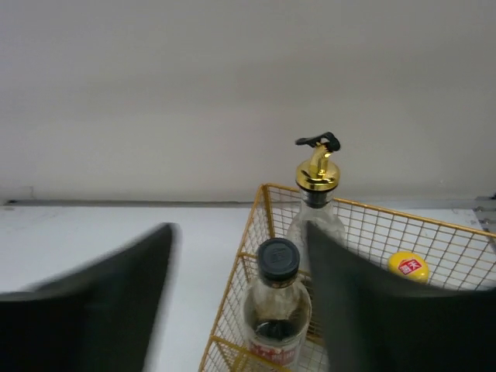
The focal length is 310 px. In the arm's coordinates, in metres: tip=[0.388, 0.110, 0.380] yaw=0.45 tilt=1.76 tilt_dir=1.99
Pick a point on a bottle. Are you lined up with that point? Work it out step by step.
Bottle: pixel (276, 306)
Going straight down, the gripper lands: below the picture
Offset right in the picture ≈ 0.005 m
Offset up in the picture ≈ 0.025 m
Picture right, in the arm's axes = (cos(yaw), sin(yaw)) = (cos(0.45), sin(0.45)) = (0.900, 0.435)
Picture up, in the arm's axes = (-sin(yaw), cos(yaw)) = (-0.435, 0.900)
Move = offset right * picture right + offset up * picture up = 0.005 * (0.900, 0.435) + 0.025 * (-0.435, 0.900) = (-0.006, 0.025) m
Goal = tip + move = (0.388, 0.110) + (-0.006, 0.025) = (0.382, 0.135) m
Length of the move = sqrt((-0.006)^2 + 0.025^2) = 0.026 m
Lined up (within 0.02 m)? 0.026 >= 0.02, so no
